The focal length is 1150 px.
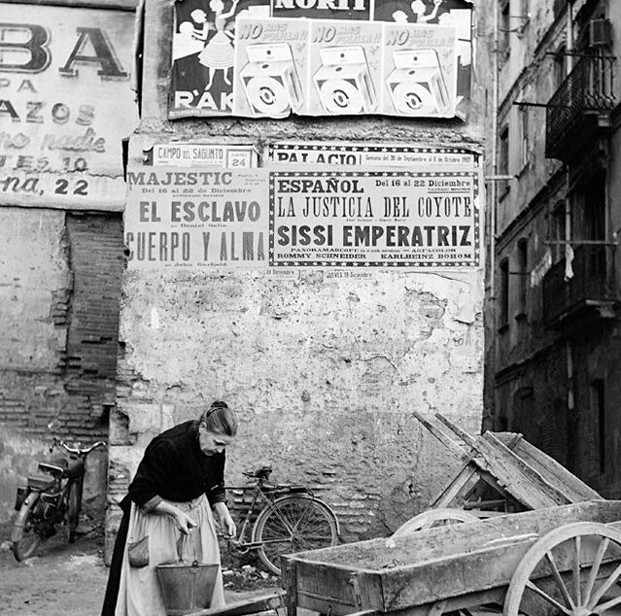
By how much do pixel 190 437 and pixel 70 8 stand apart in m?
10.4

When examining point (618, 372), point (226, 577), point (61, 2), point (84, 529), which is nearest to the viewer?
point (226, 577)

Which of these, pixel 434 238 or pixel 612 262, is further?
pixel 612 262

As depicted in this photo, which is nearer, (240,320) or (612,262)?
(240,320)

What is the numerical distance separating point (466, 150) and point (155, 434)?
416 centimetres

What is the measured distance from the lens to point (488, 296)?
38.1 ft

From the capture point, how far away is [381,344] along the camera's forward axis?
11.1 m

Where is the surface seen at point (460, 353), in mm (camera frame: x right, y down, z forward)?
(1444, 436, 11075)

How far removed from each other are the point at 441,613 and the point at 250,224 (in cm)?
648

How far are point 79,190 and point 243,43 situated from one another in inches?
159

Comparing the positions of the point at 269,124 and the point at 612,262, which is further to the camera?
the point at 612,262

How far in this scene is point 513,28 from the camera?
28451mm

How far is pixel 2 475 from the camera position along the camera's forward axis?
46.6ft

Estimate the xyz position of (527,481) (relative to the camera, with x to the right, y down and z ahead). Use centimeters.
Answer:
(179, 143, 942)

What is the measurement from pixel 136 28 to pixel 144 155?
2450mm

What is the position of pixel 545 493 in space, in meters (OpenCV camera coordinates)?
(1.92, 1.51, 9.31)

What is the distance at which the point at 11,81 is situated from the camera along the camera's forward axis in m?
15.0

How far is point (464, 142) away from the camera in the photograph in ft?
37.9

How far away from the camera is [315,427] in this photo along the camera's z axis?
36.1ft

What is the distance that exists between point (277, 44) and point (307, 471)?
4.28 meters

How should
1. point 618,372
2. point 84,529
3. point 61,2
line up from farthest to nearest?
point 618,372, point 61,2, point 84,529

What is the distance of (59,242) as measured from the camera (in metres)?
14.7

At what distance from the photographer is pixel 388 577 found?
517cm
